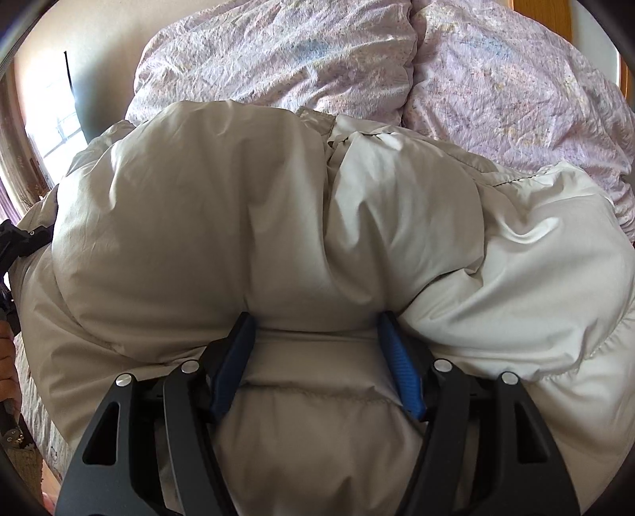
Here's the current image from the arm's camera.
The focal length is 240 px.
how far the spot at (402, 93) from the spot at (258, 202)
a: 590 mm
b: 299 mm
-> b: 299 mm
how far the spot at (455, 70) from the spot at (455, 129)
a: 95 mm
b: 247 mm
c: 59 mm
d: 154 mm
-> a: 95 mm
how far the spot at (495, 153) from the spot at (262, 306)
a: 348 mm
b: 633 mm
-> a: 348 mm
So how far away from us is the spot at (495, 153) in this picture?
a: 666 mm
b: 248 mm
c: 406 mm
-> b: 248 mm
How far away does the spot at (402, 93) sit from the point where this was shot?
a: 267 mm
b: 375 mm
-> a: 267 mm
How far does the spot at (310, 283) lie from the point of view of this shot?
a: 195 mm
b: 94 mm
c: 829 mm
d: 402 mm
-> b: 94 mm
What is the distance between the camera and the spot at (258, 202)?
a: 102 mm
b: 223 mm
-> a: 102 mm
